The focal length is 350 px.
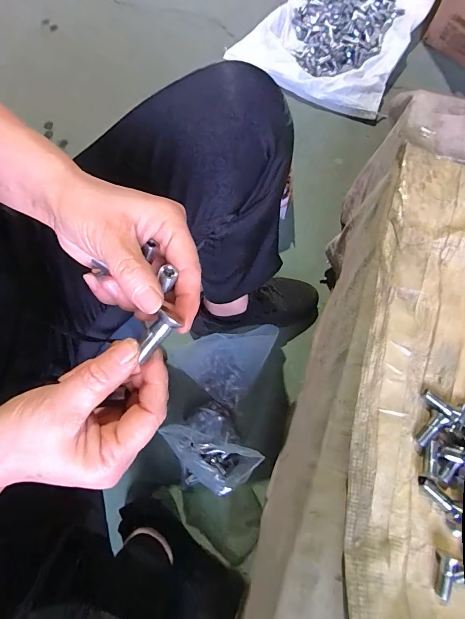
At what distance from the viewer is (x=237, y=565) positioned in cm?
57.4

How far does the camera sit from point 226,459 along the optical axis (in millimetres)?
587

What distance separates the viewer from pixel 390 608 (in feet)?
0.94

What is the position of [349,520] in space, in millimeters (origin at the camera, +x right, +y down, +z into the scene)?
(102, 185, 305)

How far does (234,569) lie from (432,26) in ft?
4.12

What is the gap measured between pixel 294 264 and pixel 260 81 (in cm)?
43.5

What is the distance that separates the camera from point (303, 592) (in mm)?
324

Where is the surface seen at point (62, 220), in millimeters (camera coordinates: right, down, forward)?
(-102, -54, 210)

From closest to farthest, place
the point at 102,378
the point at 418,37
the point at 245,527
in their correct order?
1. the point at 102,378
2. the point at 245,527
3. the point at 418,37

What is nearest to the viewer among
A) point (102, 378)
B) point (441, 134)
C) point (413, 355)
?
point (102, 378)

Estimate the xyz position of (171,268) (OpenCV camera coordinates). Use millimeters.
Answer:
(-38, -26, 218)

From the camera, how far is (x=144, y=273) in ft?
0.65

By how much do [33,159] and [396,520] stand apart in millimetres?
407

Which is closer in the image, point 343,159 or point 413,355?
point 413,355

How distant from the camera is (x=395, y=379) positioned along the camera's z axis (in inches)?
13.55

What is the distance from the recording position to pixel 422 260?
373 millimetres

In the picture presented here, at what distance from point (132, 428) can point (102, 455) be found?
0.02m

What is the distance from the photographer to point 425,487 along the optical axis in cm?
32.7

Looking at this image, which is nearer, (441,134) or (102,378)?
(102,378)

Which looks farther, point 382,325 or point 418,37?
point 418,37

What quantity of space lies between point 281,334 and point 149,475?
1.146 ft

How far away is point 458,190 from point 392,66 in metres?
0.63

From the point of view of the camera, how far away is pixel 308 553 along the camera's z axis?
0.34 m
